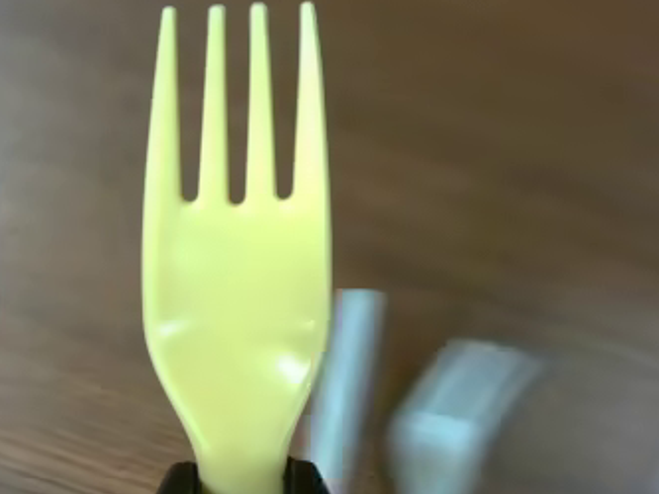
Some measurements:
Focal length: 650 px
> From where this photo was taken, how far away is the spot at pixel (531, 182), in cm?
23.4 cm, roughly.
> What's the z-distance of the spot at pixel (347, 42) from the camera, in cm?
It's roughly 22.1 cm from the lens.
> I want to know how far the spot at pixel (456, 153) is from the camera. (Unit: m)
It's roughly 0.228 m from the lens.
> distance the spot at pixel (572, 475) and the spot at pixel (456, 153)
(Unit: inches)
Close to 4.8 in.
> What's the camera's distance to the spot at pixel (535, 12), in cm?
About 23.6 cm.
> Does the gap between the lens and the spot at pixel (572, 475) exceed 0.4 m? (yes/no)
No
